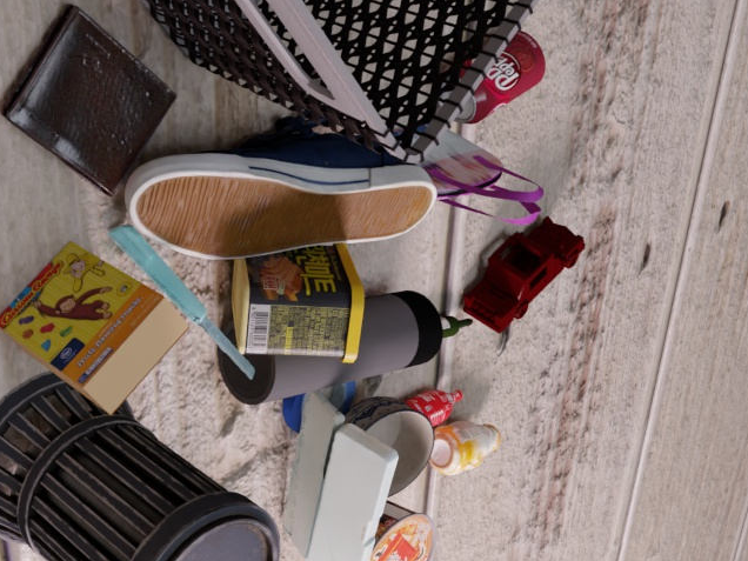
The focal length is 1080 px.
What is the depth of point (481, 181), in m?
1.02
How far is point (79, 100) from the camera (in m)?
0.80
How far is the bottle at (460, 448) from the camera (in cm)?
136.6
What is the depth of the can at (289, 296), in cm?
95.6
